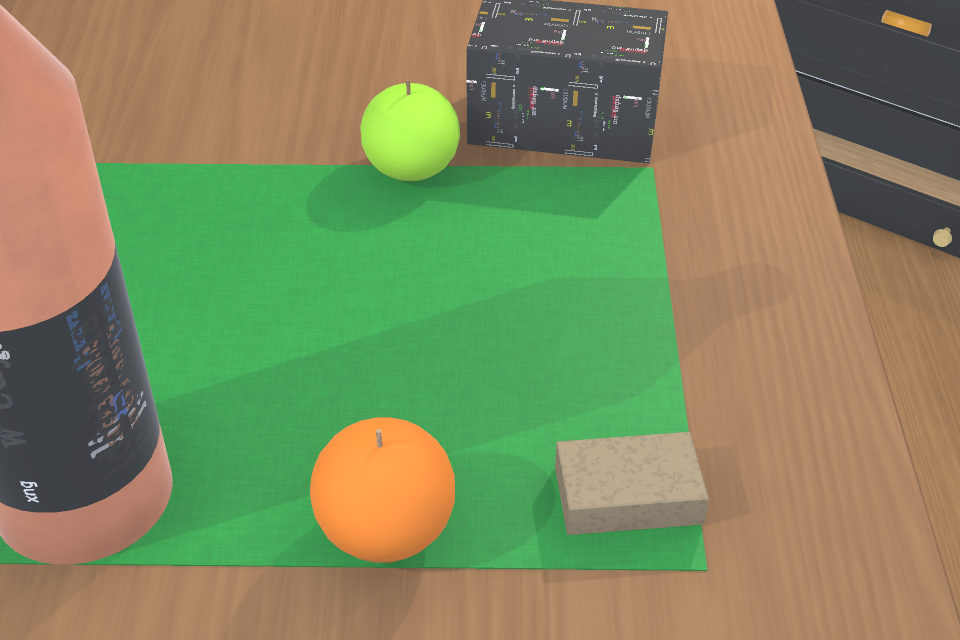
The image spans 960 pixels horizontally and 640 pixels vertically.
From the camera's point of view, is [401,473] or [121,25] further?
[121,25]

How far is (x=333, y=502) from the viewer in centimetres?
60.5

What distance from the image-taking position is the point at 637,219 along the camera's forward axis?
2.706ft

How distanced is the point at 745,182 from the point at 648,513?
28.9 cm

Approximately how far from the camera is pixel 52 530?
62.0 cm

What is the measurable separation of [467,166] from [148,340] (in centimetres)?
23.8

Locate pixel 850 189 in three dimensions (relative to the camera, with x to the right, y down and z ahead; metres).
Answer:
(0.578, -0.204, 2.090)

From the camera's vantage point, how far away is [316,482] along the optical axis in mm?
616

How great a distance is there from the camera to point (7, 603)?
0.624 m

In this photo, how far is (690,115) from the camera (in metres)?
0.905

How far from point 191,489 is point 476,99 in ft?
1.062

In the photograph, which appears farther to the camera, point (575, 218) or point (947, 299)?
point (947, 299)

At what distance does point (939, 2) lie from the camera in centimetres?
182.0

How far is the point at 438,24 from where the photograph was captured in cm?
98.7

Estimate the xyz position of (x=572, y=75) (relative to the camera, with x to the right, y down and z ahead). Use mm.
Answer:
(57, -151, 830)

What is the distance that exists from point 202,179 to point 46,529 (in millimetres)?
299

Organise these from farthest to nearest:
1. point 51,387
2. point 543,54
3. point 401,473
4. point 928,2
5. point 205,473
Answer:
point 928,2, point 543,54, point 205,473, point 401,473, point 51,387
